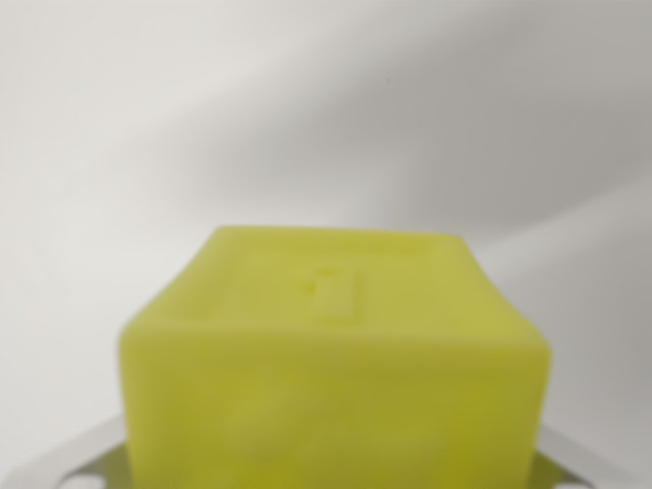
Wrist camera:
measured depth of the spot at pixel (559, 293) (cm):
21.8
the spot at pixel (91, 199) camera depth (cm):
20.6
camera range to the spot at pixel (480, 47) (cm):
18.9
lens-to-spot at pixel (553, 369) distance (cm):
22.8
the spot at pixel (497, 204) camera range (cm):
20.7
the spot at pixel (38, 201) camera range (cm):
20.7
measured depth of the spot at pixel (104, 283) (cm):
21.7
est. distance the spot at pixel (480, 47) to the spot at pixel (497, 204) (cm):
6.0
